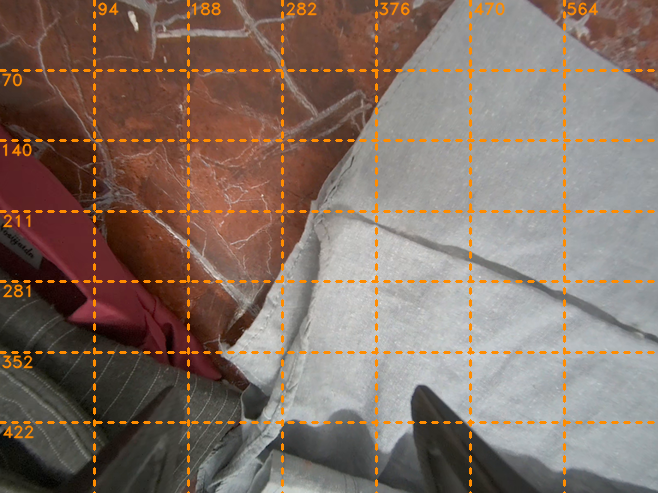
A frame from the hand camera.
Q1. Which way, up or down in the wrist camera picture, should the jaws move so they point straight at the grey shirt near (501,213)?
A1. up

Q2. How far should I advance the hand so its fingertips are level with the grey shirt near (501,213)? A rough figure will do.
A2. around 0.08 meters

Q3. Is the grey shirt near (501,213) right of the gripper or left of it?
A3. right

